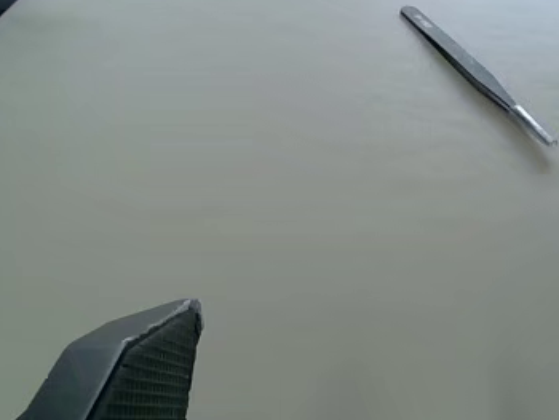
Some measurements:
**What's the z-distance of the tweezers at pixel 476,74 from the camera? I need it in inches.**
9.7 inches.

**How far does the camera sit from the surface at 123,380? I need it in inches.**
2.9 inches.

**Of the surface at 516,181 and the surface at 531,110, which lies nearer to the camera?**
The surface at 516,181.

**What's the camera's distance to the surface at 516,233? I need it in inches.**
7.1 inches.

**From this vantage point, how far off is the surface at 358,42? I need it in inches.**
10.8 inches.

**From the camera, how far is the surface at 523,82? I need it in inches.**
9.8 inches.

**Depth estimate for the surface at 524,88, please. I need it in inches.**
9.6 inches.

